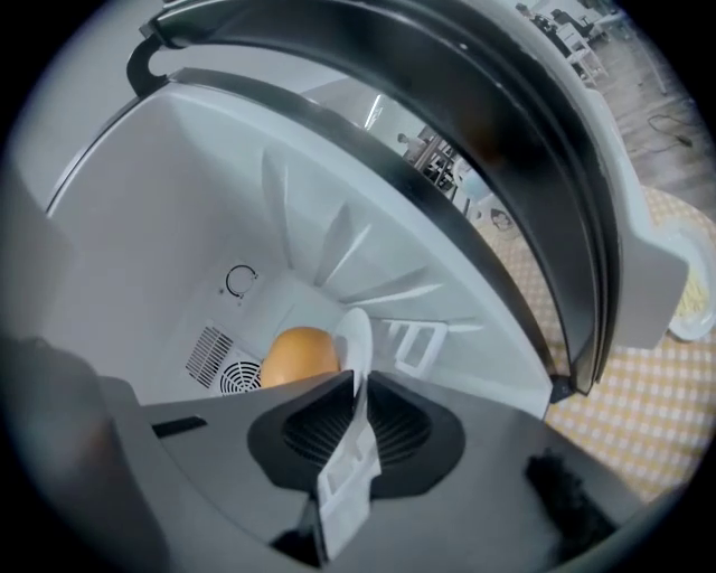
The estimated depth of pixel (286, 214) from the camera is 0.089 metres.
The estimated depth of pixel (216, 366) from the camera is 0.181 metres.
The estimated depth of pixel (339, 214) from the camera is 0.068 metres.
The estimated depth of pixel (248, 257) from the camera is 0.214 metres.
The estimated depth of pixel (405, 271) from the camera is 0.080 metres.
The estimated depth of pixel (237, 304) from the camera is 0.204 metres.
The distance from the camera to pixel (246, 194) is 0.090 metres.
